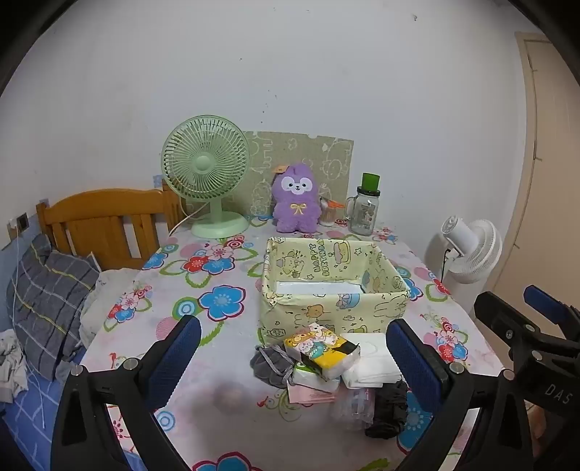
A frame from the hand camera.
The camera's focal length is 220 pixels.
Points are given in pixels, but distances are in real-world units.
What's the as-the-crow-flies distance from point <397, 152> to point <128, 171>?
=> 0.964 meters
the depth at point <387, 387>?
=> 0.201 meters
Verify: point <403, 170> has smaller depth from the camera than point <175, 177>. True or false?
=> false
Can you tell how far point <400, 178> is from the camera?
=> 0.716 meters
What's the distance from my viewpoint to point <343, 98>?
=> 0.572 meters
From where this photo was taken, how far away is point <128, 171>?
=> 0.601 meters
